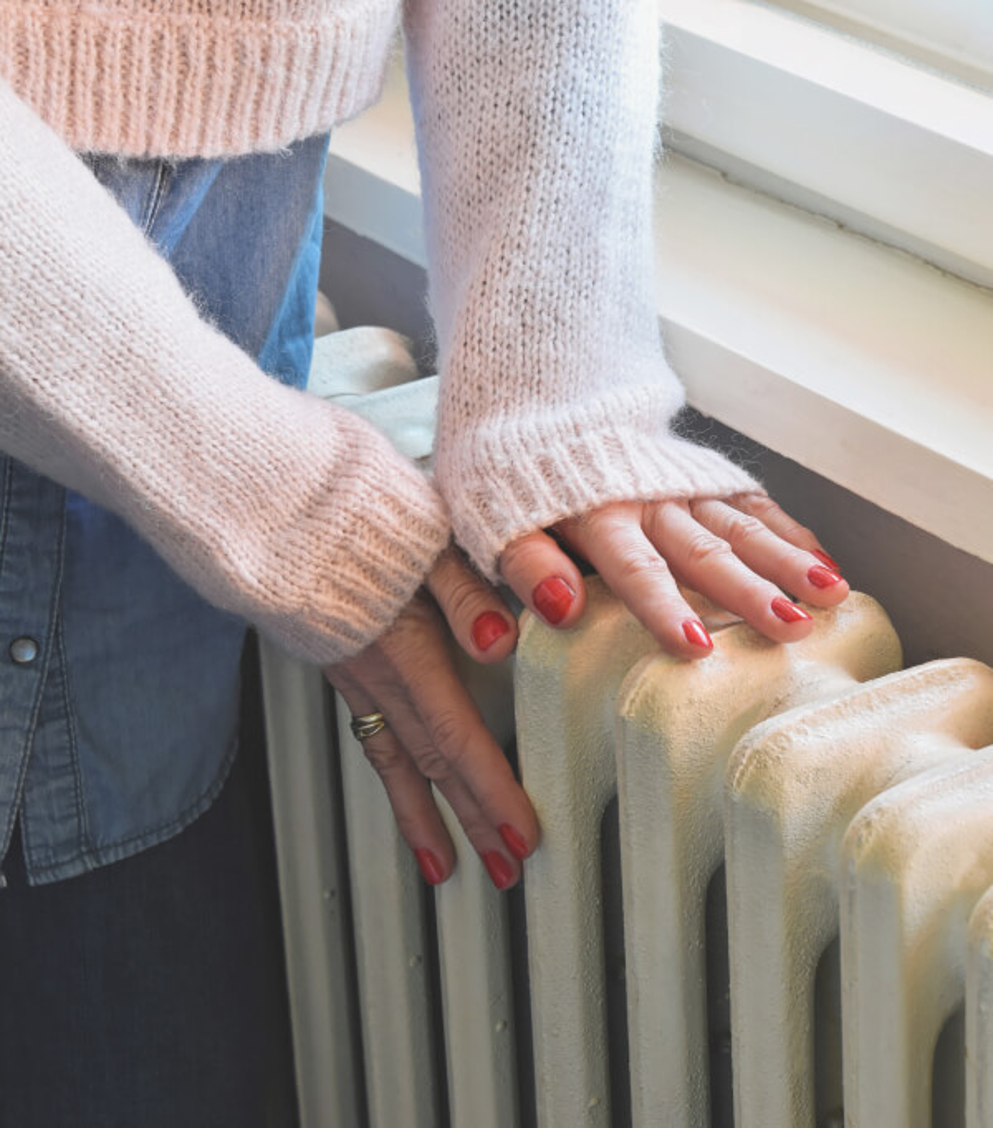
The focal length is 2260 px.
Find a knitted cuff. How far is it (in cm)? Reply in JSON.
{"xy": [570, 482], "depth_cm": 78.5}
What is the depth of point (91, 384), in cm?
75.6
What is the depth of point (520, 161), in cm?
82.2
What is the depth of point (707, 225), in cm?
96.0
